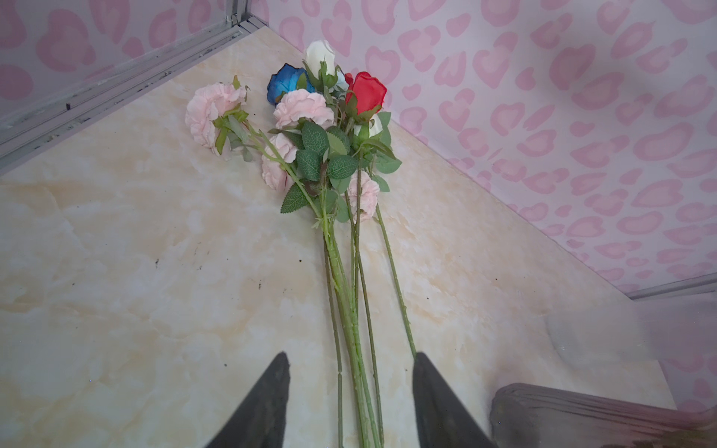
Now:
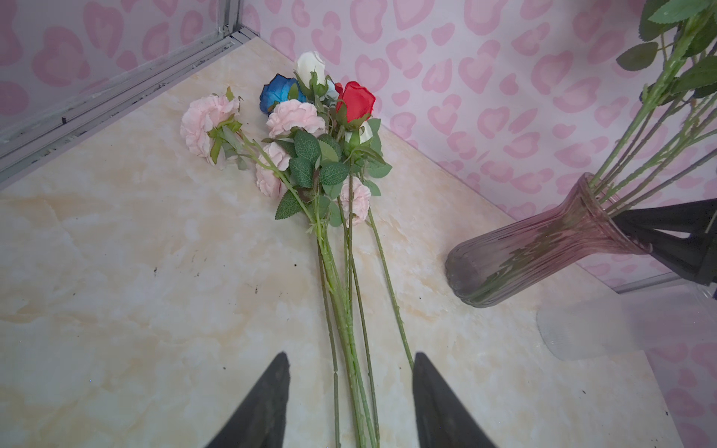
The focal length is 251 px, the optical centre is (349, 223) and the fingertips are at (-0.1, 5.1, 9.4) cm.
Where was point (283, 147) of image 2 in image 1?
[291, 138]
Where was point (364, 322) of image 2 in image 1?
[370, 322]
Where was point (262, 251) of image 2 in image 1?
[266, 246]
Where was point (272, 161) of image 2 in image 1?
[278, 152]
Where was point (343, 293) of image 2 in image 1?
[348, 291]
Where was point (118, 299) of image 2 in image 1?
[118, 290]
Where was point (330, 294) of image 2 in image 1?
[335, 292]
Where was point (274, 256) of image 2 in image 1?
[279, 251]
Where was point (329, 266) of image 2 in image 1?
[335, 263]
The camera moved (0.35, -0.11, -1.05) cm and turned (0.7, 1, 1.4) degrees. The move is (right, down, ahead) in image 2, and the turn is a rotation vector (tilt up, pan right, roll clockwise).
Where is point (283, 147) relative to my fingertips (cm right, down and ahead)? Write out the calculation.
Match in image 1: (291, 138)
Lens distortion: small
Without the rotation = (291, 138) rotated by (-0.7, -1, -1.4) degrees = (285, 143)
Parallax in y = 143 - 147 = -4 px, too small to triangulate
Depth ~ 30.4 cm
Right of the camera ~ -7.9 cm
Down from the camera ~ -8.7 cm
Offset = (right, down, depth) - fingertips = (-7.9, -8.7, 30.4) - (-0.1, 5.1, 9.4) = (-7.8, -13.8, 21.0) cm
Would closing now pinch that exact spot? no
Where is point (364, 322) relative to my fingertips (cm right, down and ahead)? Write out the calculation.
Match in image 1: (370, 322)
Lens distortion: small
Without the rotation = (370, 322) rotated by (-0.7, -1, -1.4) degrees = (368, 325)
Parallax in x = 368 - 364 = 4 px, too small to triangulate
Depth ~ 30.2 cm
Right of the camera ~ 1.9 cm
Down from the camera ~ 11.1 cm
Offset = (right, down, depth) - fingertips = (1.9, 11.1, 30.2) - (-0.1, 5.1, 9.4) = (2.0, 6.0, 20.8) cm
Would closing now pinch that exact spot? no
